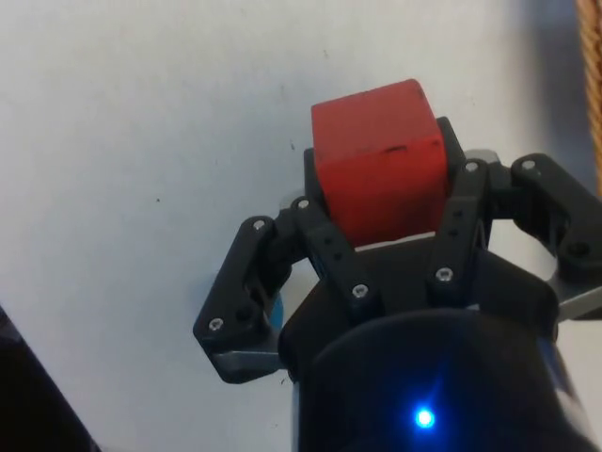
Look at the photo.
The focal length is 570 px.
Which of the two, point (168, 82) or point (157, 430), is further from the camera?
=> point (157, 430)
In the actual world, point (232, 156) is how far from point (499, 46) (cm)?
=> 19.4 centimeters
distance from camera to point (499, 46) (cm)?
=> 36.7 centimeters
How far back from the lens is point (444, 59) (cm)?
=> 37.3 centimeters
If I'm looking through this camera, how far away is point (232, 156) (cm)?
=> 41.9 centimeters
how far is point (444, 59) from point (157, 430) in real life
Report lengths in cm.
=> 46.7 centimeters
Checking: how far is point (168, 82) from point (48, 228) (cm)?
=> 16.7 centimeters
